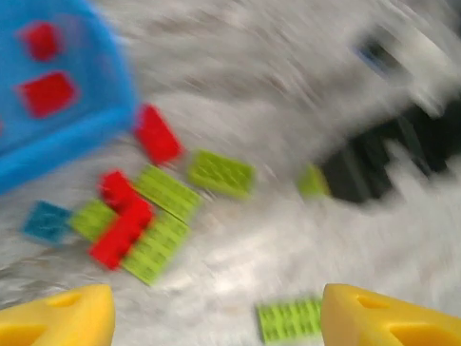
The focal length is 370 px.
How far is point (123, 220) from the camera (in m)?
0.320
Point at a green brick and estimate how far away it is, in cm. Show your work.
Location: (212, 171)
Edge pixels: (191, 165), (253, 184)
Size in pixels = √((253 − 191)² + (184 − 165)²) = 65 px
True size ≈ 6.5 cm
Depth = focal length × true size ÷ size in pixels = 370 × 6.5 ÷ 65 = 37.0 cm
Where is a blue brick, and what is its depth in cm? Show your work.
Location: (48, 221)
Edge pixels: (30, 214), (66, 230)
Size in pixels = √((66 − 30)² + (230 − 214)²) = 39 px
True size ≈ 3.4 cm
Depth = focal length × true size ÷ size in pixels = 370 × 3.4 ÷ 39 = 32.3 cm
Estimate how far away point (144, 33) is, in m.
0.469
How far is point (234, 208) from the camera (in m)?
0.377
